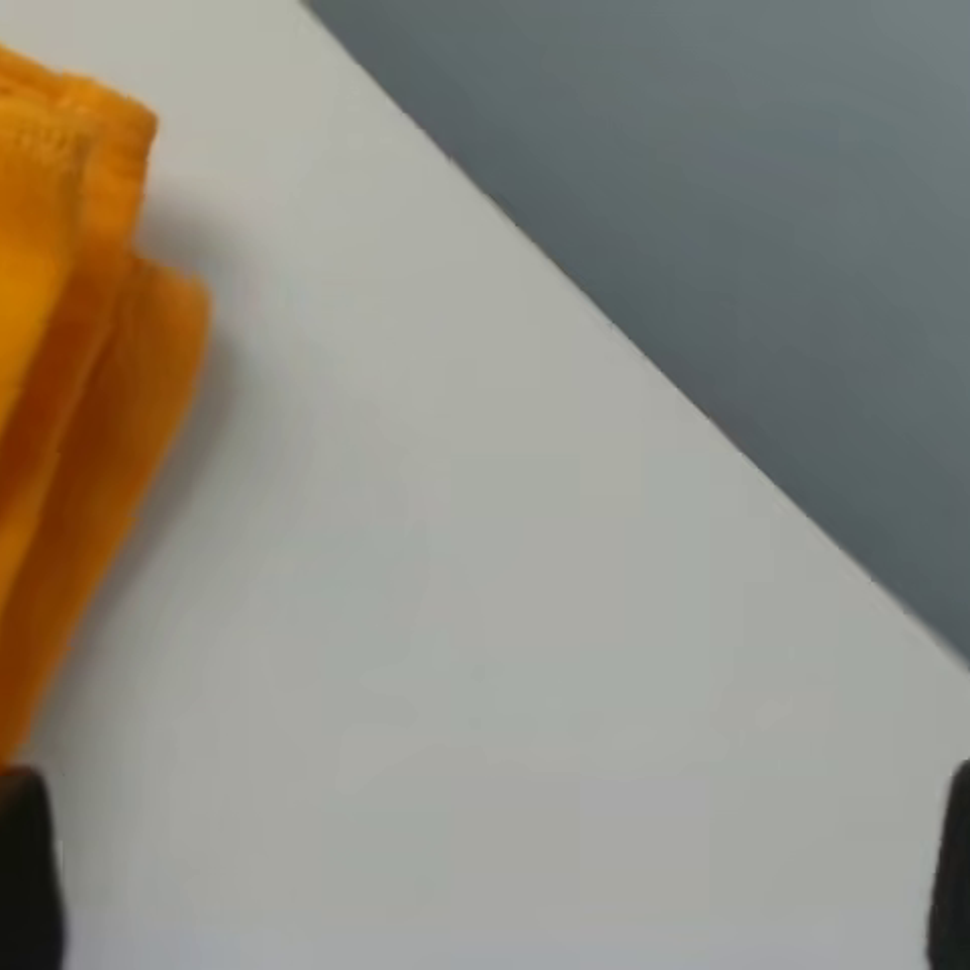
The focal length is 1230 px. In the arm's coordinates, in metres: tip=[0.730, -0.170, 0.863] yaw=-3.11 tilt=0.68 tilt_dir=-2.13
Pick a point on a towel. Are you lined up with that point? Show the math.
Towel: pixel (3, 362)
Spot straight below the gripper: (158, 741)
Offset right in the picture ≈ -0.037 m
Offset up in the picture ≈ 0.059 m
Picture right, in the arm's axes = (cos(yaw), sin(yaw)) = (cos(-3.11), sin(-3.11)) = (-1.000, -0.032)
Picture up, in the arm's axes = (-sin(yaw), cos(yaw)) = (0.032, -1.000)
Move = offset right × picture right + offset up × picture up = -0.037 × (-1.000, -0.032) + 0.059 × (0.032, -1.000) = (0.039, -0.058) m
New position = tip + move = (0.730, -0.170) + (0.039, -0.058) = (0.769, -0.228) m
Length of the move = √(0.039² + (-0.058)²) = 0.070 m
Lined up (within 0.02 m)? 0.070 ≥ 0.02, so no
